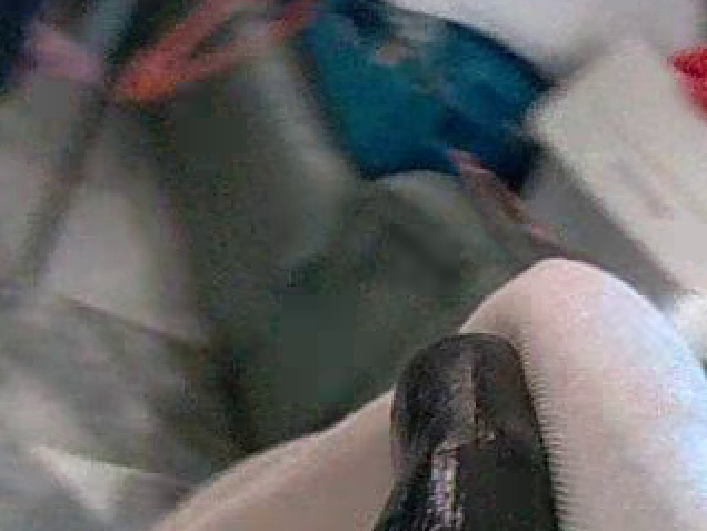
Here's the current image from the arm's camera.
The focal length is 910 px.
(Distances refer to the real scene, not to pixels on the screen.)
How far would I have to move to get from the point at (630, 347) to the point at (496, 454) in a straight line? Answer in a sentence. distance from the point at (630, 347) to the point at (496, 454) is roughly 2.4 cm
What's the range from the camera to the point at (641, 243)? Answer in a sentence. Seen from the camera, the point at (641, 243) lies at a depth of 104.8 cm.
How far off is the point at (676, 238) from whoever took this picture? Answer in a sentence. The camera sees the point at (676, 238) at a depth of 102.7 cm.
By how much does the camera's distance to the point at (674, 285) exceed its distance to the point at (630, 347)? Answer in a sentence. The extra depth of the point at (674, 285) over the point at (630, 347) is 96.4 cm.
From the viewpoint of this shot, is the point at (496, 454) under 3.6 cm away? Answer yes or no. no
